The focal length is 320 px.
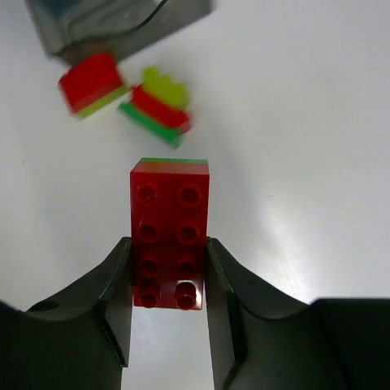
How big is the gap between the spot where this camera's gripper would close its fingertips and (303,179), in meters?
0.198

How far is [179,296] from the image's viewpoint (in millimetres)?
136

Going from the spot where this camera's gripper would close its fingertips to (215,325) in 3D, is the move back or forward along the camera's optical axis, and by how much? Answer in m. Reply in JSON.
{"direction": "back", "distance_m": 0.038}

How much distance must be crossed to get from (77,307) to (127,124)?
0.931 ft

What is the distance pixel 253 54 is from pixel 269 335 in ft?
1.032

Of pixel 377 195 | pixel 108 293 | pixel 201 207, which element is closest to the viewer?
pixel 108 293

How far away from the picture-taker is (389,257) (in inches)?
11.58

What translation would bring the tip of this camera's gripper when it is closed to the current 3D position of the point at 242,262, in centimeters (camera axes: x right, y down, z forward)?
(5.7, 4.1, 16.3)

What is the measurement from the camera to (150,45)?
333 mm

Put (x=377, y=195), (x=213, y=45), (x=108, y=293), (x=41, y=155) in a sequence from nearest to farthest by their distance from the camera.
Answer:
(x=108, y=293)
(x=377, y=195)
(x=213, y=45)
(x=41, y=155)

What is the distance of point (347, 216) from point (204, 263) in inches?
8.43

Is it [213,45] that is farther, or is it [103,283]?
[213,45]

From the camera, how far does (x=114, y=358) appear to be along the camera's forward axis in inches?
3.46

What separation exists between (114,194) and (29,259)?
0.403 feet

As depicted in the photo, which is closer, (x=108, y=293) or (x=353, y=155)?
(x=108, y=293)

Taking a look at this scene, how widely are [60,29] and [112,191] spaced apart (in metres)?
0.178

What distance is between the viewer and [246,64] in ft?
1.043

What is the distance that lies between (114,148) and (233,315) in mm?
283

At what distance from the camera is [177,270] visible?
133 millimetres

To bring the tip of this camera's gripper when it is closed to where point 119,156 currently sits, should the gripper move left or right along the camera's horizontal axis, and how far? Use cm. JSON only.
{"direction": "left", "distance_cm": 6.8}

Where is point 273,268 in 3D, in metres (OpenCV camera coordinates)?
(0.075, 0.070, 0.307)

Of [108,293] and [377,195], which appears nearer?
[108,293]

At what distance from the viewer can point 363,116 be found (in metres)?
0.302

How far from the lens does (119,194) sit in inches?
13.01

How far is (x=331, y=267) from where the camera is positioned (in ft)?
0.985

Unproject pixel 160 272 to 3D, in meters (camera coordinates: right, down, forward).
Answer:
(-0.015, 0.033, 0.135)

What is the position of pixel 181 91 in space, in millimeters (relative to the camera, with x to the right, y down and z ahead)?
(-13, -95, 294)
